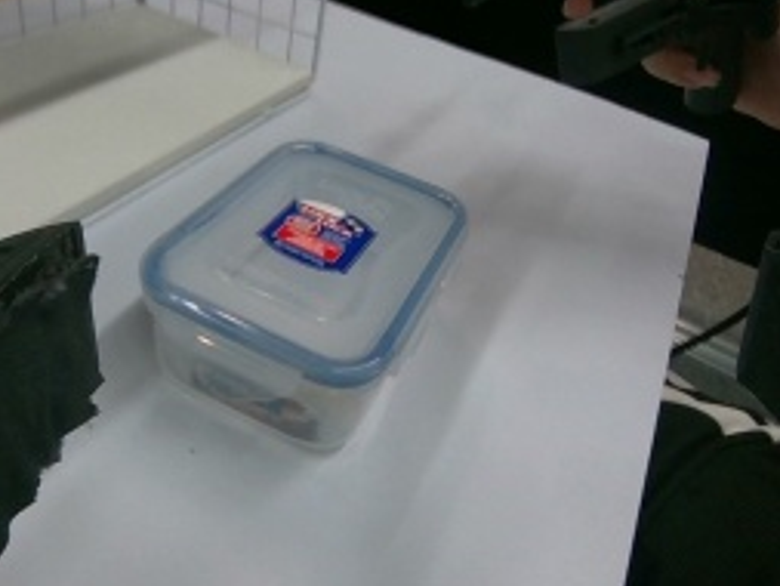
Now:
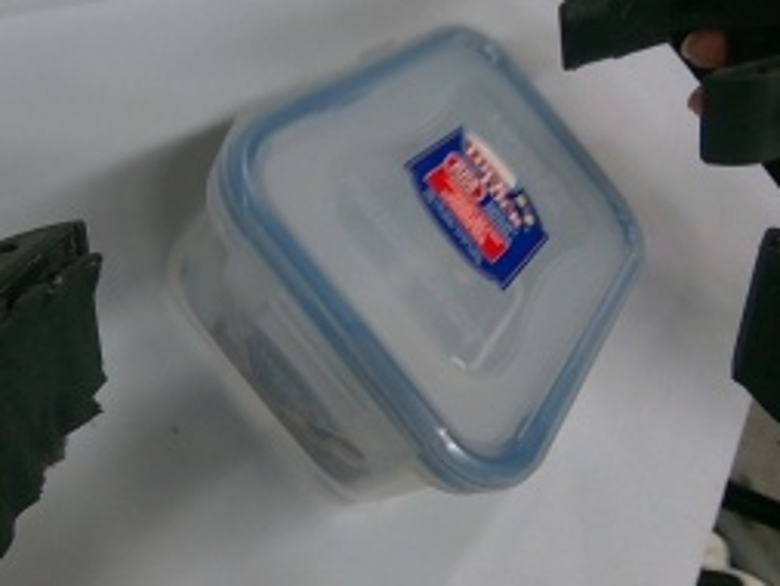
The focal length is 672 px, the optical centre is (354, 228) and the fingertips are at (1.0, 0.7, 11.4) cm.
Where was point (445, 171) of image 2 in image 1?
[288, 226]
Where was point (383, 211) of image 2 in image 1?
[248, 263]
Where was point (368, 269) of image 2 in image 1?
[246, 296]
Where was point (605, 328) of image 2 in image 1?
[444, 263]
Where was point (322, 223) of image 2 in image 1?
[209, 283]
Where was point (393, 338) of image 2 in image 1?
[270, 322]
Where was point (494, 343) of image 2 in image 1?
[347, 302]
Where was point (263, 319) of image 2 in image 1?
[201, 350]
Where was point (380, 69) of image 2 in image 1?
[231, 190]
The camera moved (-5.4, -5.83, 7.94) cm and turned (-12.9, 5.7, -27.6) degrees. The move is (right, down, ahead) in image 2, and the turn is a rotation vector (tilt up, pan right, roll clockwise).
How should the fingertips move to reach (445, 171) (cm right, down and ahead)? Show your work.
Same point in image 1: (288, 226)
Lens distortion: small
With the camera's turn undone = (288, 226) rotated by (12.9, -5.7, 27.6) degrees = (265, 28)
Shift in x = 265 - 445 = -180 px
Pixels from centre = 265 - 354 = -89 px
Depth = (focal length * move right - pixels from centre * move ahead) / shift = (672 * (-5.4) - (-89) * 7.94) / (-180) = (-3628.8 - (-706.66)) / (-180) = -2922.14 / (-180) = 16.2 cm
Right of the camera = (x - centre x) * depth / focal length = (445 - 354) * 16.2 / 672 = 2.2 cm
Down from the camera = (y - centre y) * depth / focal length = (171 - 228) * 16.2 / 672 = -1.4 cm
From the fingertips = (right, down, depth) - fingertips = (2.2, -1.4, 16.2) - (1.0, 0.7, 11.4) = (1.2, -2.1, 4.8) cm
Between the fingers? no
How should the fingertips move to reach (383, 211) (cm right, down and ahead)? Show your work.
Same point in image 1: (248, 263)
Lens distortion: small
With the camera's turn undone = (248, 263) rotated by (12.9, -5.7, 27.6) degrees = (210, 43)
Shift in x = 210 - 383 = -173 px
Pixels from centre = 210 - 354 = -144 px
Depth = (focal length * move right - pixels from centre * move ahead) / shift = (672 * (-5.4) - (-144) * 7.94) / (-173) = (-3628.8 - (-1143.36)) / (-173) = -2485.44 / (-173) = 14.4 cm
Right of the camera = (x - centre x) * depth / focal length = (383 - 354) * 14.4 / 672 = 0.6 cm
Down from the camera = (y - centre y) * depth / focal length = (211 - 228) * 14.4 / 672 = -0.4 cm
From the fingertips = (right, down, depth) - fingertips = (0.6, -0.4, 14.4) - (1.0, 0.7, 11.4) = (-0.4, -1.1, 3.0) cm
Between the fingers? no
